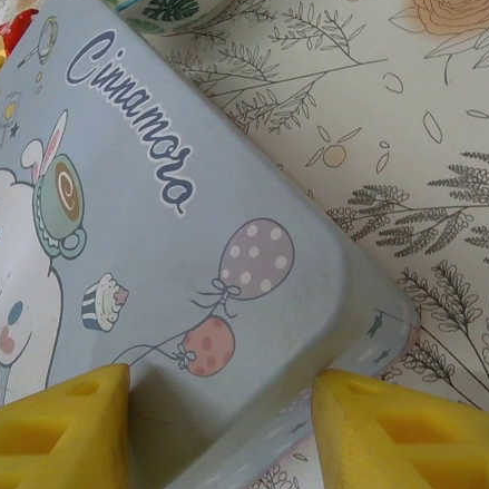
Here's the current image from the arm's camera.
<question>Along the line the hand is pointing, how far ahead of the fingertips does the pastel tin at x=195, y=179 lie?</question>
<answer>around 2.6 cm</answer>
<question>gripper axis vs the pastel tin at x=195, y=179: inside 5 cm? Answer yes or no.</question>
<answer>yes</answer>
